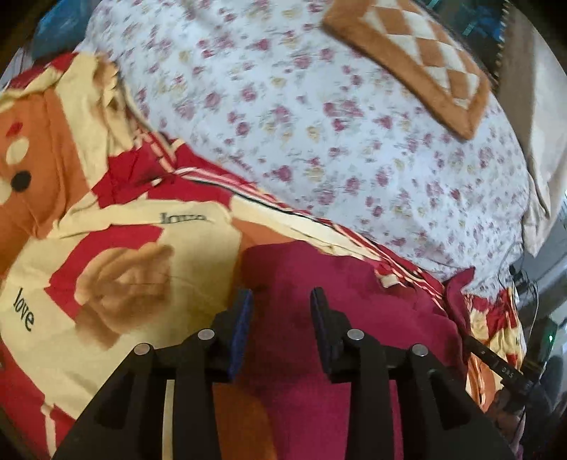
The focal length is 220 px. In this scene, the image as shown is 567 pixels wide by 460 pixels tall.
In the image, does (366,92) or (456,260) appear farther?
(456,260)

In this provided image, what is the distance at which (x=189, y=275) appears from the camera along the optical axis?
18.1 centimetres

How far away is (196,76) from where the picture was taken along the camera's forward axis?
10.09 inches

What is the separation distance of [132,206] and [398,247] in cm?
45.5

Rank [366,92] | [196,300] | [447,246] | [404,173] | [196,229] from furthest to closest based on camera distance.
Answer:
[447,246], [404,173], [366,92], [196,229], [196,300]

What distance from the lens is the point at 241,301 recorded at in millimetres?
104

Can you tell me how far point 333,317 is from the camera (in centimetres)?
9.3

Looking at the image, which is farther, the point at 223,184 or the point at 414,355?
the point at 223,184

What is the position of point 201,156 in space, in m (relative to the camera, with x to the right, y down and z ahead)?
(-0.128, -0.125, 0.306)

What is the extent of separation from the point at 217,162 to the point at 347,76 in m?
0.267

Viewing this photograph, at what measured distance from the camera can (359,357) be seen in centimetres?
6.6

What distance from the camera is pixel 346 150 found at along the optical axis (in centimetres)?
32.5

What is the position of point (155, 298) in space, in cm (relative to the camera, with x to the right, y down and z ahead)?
(-10.3, 4.9, 14.8)

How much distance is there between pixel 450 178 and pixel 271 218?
42.4 centimetres

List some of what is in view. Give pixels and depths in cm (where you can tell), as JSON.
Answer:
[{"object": "maroon garment", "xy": [354, 318]}, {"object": "patterned blanket", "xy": [117, 283], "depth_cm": 14.6}, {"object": "brown checked cushion", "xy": [418, 64]}, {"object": "floral sheet", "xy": [319, 124], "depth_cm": 31.0}]

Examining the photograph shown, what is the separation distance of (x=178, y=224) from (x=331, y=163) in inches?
9.56

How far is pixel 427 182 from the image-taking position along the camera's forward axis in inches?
14.59

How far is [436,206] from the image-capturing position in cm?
38.2
